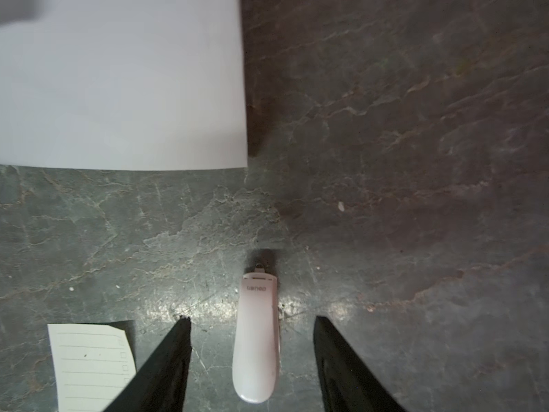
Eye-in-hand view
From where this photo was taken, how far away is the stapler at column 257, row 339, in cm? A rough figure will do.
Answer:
13
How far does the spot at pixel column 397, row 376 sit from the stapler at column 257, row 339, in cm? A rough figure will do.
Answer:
10
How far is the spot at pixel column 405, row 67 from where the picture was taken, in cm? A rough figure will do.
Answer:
14
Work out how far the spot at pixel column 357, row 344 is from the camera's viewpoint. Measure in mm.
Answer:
162
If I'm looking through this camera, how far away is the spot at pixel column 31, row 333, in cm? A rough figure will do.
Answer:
17
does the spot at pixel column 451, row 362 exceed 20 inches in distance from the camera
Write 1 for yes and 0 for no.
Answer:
0
